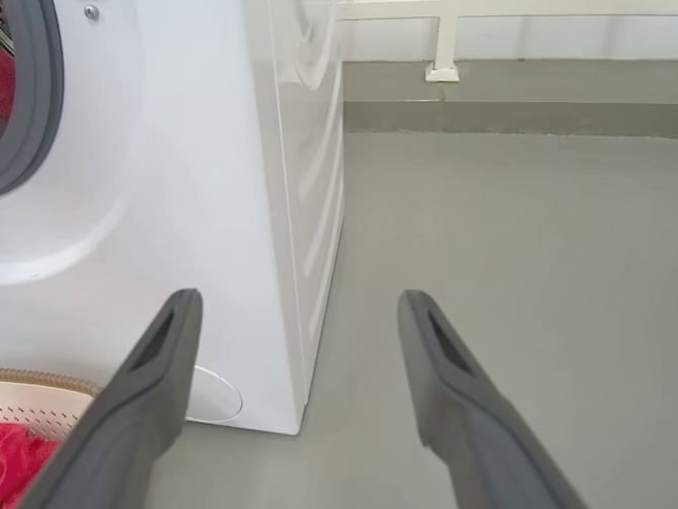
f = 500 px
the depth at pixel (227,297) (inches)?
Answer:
16.0 in
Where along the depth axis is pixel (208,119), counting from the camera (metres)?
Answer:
0.307 m
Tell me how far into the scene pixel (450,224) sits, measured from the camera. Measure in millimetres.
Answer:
878 mm
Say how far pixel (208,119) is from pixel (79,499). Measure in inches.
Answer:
11.0 in
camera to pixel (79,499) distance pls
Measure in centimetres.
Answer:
5.9 cm
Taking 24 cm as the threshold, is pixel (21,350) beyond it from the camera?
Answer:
Yes
